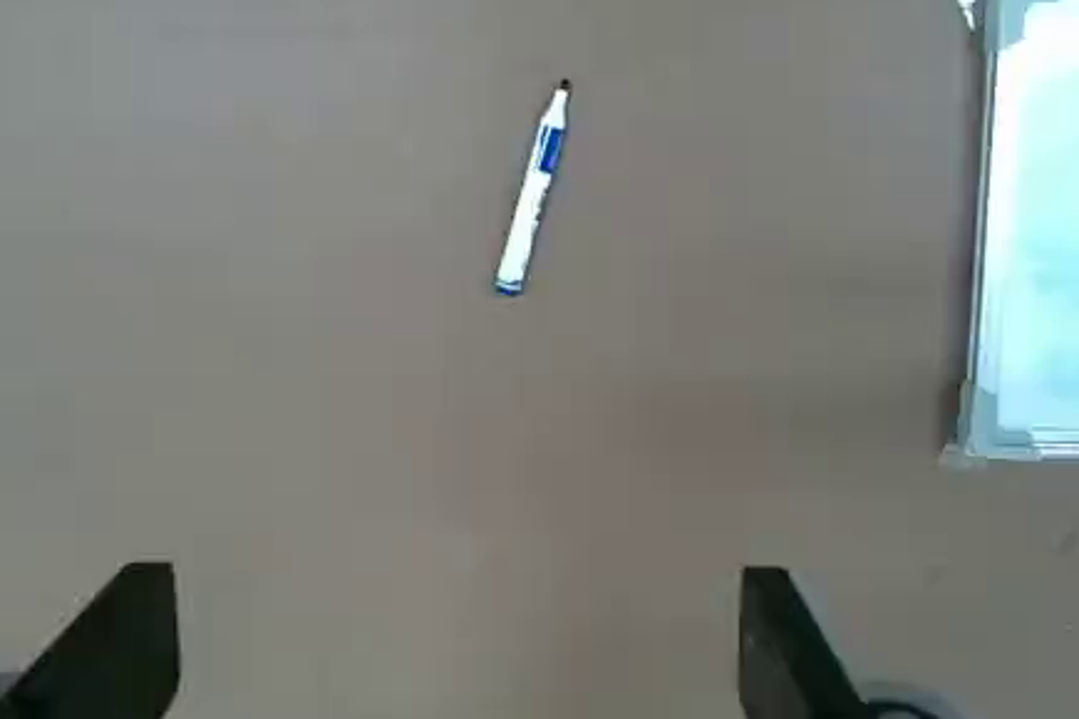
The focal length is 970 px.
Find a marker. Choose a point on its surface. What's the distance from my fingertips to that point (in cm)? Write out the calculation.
Where the fingertips would meet: at (464, 581), depth ≈ 15.6 cm
Marker: at (532, 192), depth ≈ 59.4 cm
Ahead = object depth - fingertip depth = 59.4 - 15.6 = 43.8 cm
Right of the fingertips ≈ 1.9 cm
Down from the fingertips ≈ -9.8 cm
Distance = √(ahead² + right² + down²) = √(43.8² + 1.9² + (-9.8)²) = 44.9 cm
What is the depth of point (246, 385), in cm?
62.4
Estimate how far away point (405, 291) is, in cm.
61.3
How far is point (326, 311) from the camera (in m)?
0.62
